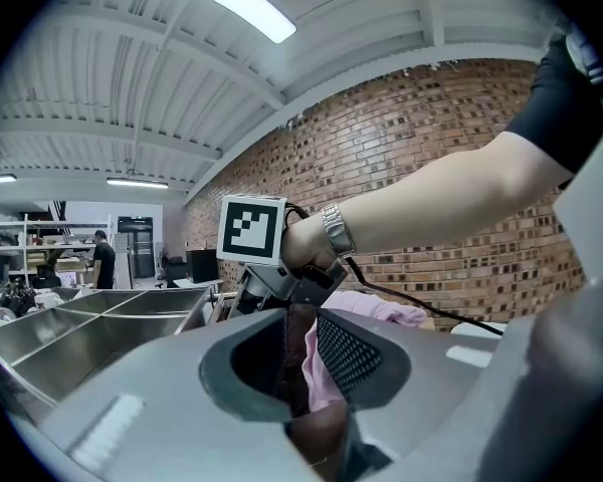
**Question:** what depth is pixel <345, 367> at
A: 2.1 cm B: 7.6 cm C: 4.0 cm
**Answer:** B

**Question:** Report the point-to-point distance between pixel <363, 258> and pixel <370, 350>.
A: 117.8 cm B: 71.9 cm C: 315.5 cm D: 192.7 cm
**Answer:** A

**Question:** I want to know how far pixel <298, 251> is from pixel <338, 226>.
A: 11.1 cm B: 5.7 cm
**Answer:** B

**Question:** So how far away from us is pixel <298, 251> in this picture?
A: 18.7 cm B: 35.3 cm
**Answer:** A

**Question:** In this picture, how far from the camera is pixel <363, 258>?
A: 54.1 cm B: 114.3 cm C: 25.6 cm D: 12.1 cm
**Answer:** B

